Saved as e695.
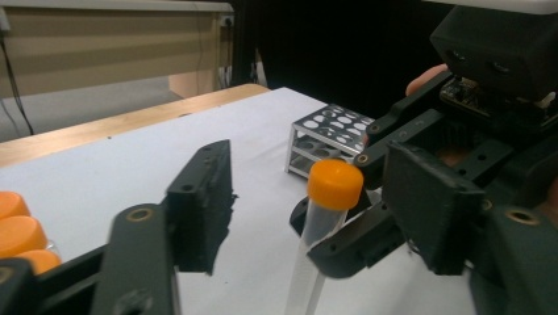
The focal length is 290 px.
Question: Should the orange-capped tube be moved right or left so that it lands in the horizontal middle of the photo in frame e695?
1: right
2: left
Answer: 1: right

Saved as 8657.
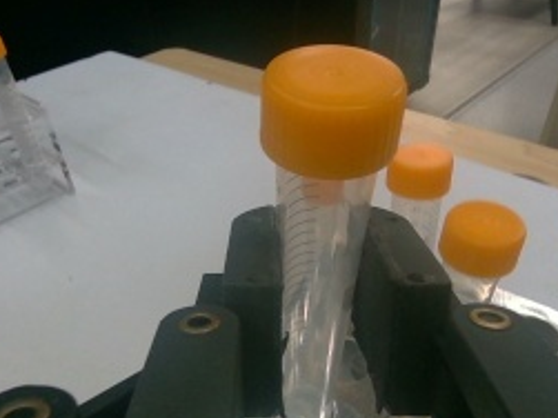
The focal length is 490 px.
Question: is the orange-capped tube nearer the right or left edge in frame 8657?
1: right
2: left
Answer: 1: right

